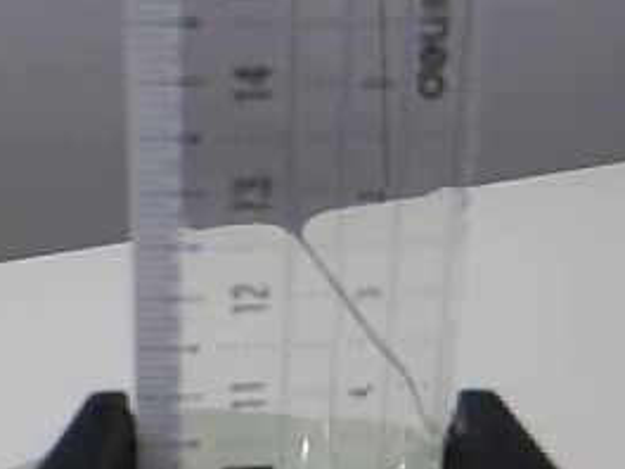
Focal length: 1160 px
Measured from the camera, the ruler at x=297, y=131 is 12 cm away.
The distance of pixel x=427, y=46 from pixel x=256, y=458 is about 5 cm.
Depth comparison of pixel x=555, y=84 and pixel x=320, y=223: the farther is pixel x=555, y=84.
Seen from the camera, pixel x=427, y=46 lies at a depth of 12 cm.
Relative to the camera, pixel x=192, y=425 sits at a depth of 12 cm.
